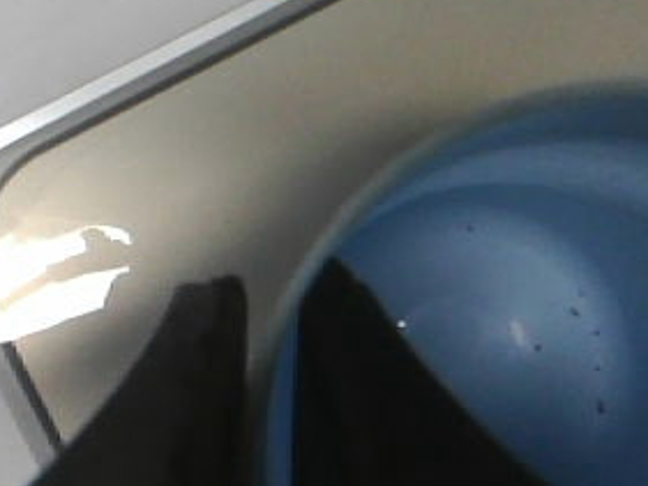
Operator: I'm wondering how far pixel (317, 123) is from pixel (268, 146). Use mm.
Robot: 9
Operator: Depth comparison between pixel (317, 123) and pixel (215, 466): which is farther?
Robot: pixel (317, 123)
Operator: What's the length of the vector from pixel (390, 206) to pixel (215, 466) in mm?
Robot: 111
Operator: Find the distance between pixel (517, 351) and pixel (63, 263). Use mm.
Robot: 79
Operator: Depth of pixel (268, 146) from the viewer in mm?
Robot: 196
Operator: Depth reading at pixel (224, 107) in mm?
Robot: 196
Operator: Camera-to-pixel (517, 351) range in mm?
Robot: 195
